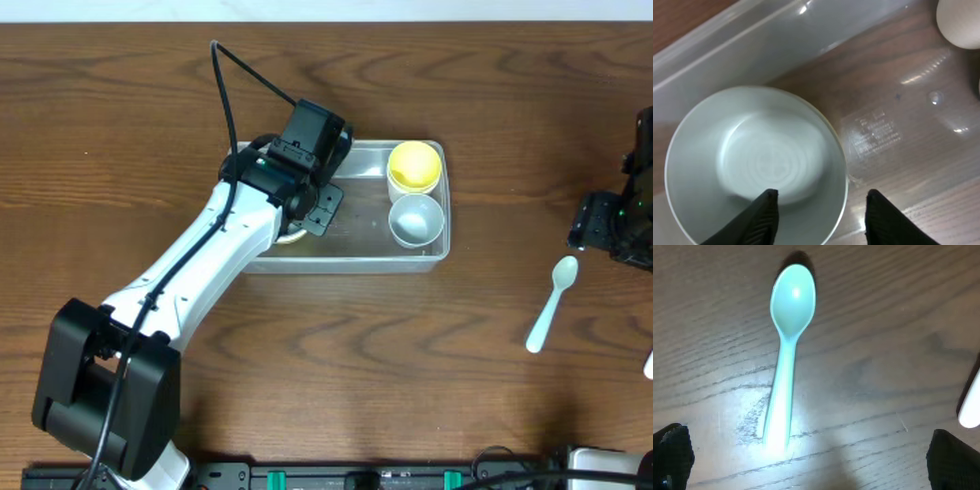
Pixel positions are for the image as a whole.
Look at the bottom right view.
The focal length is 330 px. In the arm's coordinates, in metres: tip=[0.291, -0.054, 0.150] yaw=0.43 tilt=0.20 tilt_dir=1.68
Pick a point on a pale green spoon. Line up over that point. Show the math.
Pale green spoon: pixel (786, 356)
Going straight down, the gripper lands at: (793, 333)
Offset right in the picture ≈ -0.005 m
Offset up in the picture ≈ -0.019 m
Picture right, in the arm's axes = (cos(yaw), sin(yaw)) = (cos(0.43), sin(0.43)) = (0.909, 0.417)
Picture up, in the arm's axes = (-sin(yaw), cos(yaw)) = (-0.417, 0.909)
Move = offset right × picture right + offset up × picture up = -0.005 × (0.909, 0.417) + (-0.019) × (-0.417, 0.909) = (0.003, -0.019) m
Target = tip + move = (0.291, -0.054) + (0.003, -0.019) = (0.294, -0.073) m
Distance to move = √(0.003² + (-0.019)²) = 0.019 m
Lined up already (within 0.02 m)? 0.019 < 0.02, so yes
